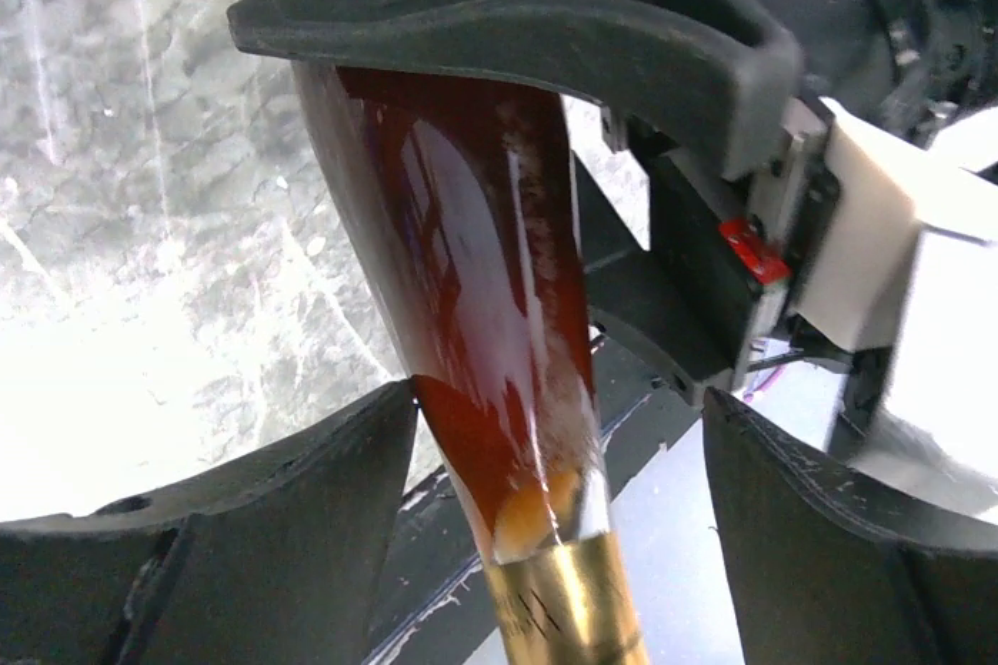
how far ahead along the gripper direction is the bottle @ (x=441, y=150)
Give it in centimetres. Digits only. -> 3.1
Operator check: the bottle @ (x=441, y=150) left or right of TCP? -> left
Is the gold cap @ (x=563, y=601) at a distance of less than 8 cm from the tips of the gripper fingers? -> Yes
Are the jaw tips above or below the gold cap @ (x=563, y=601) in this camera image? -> Above
